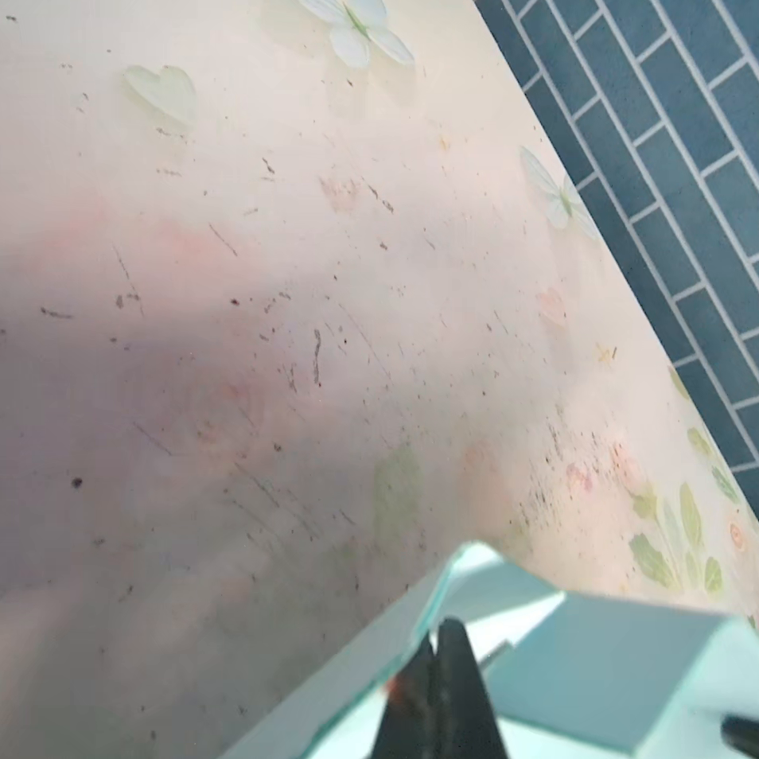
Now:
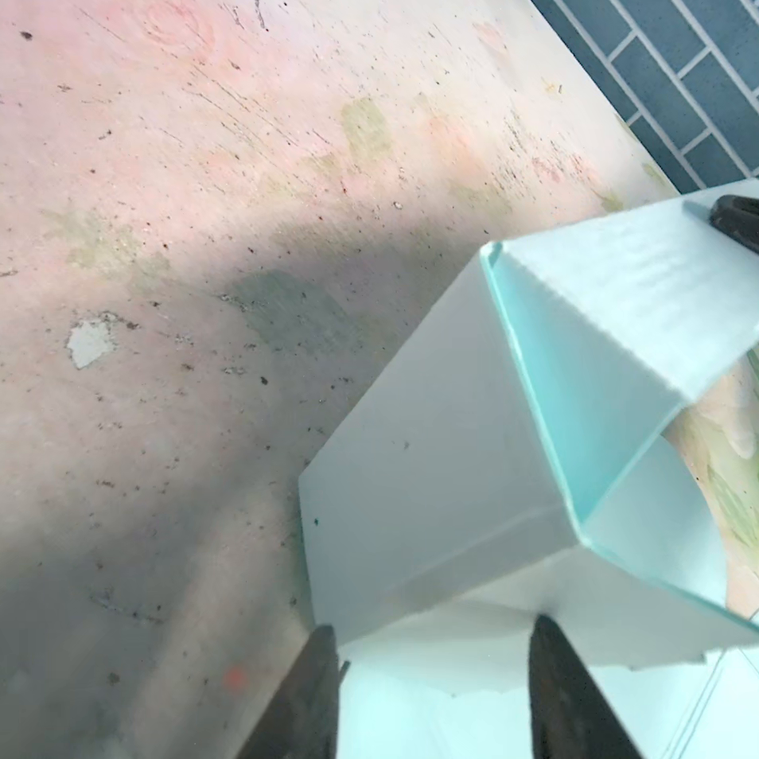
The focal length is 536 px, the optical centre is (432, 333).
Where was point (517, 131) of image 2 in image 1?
[558, 432]
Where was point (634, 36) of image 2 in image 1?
[702, 288]
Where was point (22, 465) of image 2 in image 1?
out of view
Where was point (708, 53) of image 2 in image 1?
out of view
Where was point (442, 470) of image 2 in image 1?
out of view
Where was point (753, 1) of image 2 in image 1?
out of view
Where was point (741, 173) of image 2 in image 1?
out of view
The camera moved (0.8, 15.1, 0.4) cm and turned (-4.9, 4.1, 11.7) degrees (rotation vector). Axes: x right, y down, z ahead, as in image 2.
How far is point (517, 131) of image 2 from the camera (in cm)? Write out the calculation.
Same point in image 1: (558, 432)
Lens distortion: small, but non-square pixels can throw off triangulation
Depth: about 38.0 cm
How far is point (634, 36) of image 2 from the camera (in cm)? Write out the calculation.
Same point in image 1: (702, 288)
Lens distortion: small, but non-square pixels can throw off triangulation
Depth: about 57.5 cm
